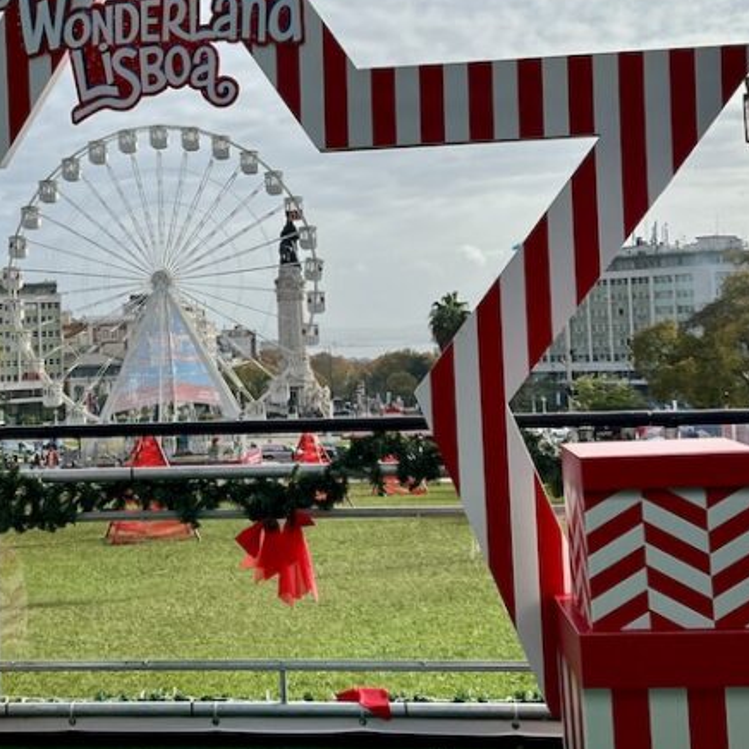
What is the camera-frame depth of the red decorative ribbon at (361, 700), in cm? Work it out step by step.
Opposite edges: (337, 695), (392, 712)
Actual size parallel to the image plane ≈ 23.0 cm
Size in pixels = √((392 - 337)² + (712 - 695)²) = 58 px
Focal length ≈ 1370 px
Depth = focal length · actual size / size in pixels = 1370 · 23.0 / 58 = 543.3 cm
